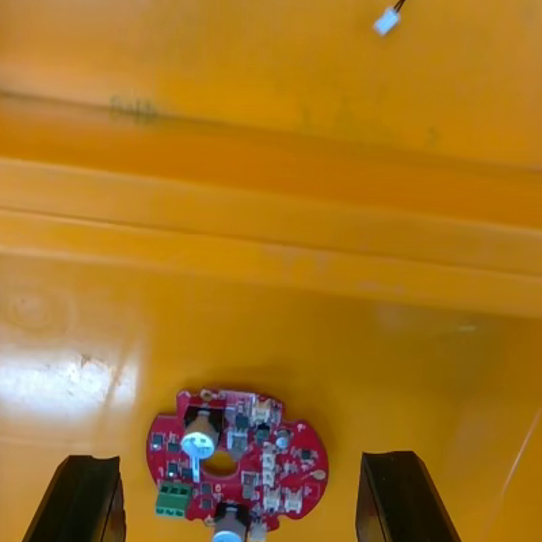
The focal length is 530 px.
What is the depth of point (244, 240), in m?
0.159
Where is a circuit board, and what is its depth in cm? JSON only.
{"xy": [275, 462], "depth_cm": 25.8}
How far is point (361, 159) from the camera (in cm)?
20.4
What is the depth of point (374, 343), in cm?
25.1
